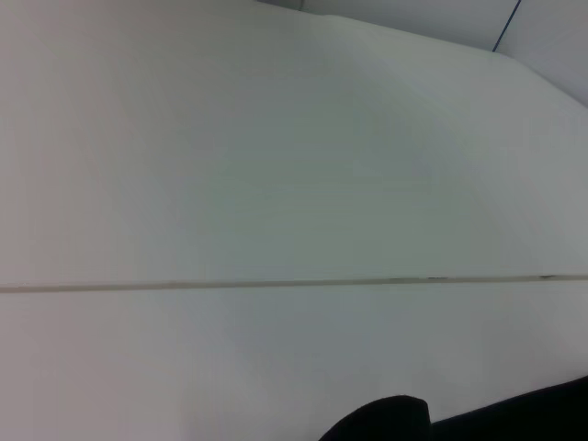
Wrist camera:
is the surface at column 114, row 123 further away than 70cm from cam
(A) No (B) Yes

A

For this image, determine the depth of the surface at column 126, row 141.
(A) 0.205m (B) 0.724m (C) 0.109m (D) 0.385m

D

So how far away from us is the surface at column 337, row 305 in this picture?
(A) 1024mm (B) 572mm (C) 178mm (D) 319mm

D

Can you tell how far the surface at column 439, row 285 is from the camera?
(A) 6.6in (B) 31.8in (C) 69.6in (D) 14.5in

D

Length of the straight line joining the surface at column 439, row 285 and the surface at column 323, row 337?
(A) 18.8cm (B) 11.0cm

B

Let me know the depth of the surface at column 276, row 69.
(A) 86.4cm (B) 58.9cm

B

